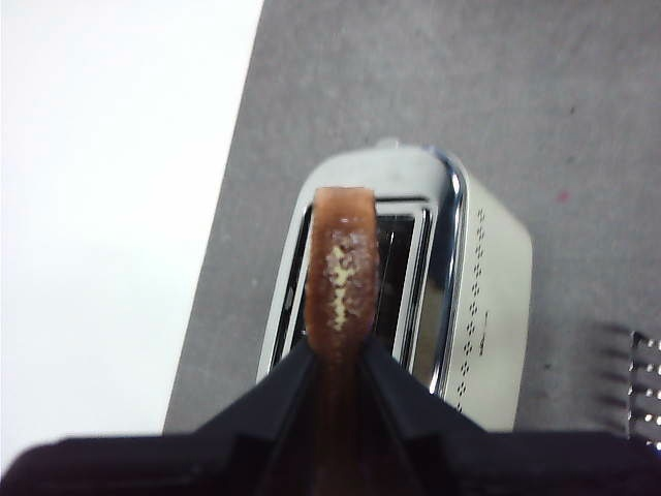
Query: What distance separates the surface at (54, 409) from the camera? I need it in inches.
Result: Looks like 23.3 inches.
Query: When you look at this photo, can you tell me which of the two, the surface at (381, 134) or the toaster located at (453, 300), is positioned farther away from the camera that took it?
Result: The surface at (381, 134) lies farther out.
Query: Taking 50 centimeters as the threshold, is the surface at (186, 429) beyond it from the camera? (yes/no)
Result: yes
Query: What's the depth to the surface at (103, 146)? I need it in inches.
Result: Its depth is about 25.1 inches.
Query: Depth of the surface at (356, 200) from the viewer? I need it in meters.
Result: About 0.115 meters from the camera.
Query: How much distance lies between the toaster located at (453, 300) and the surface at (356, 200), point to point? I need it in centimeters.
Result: That's roughly 20.3 centimeters.
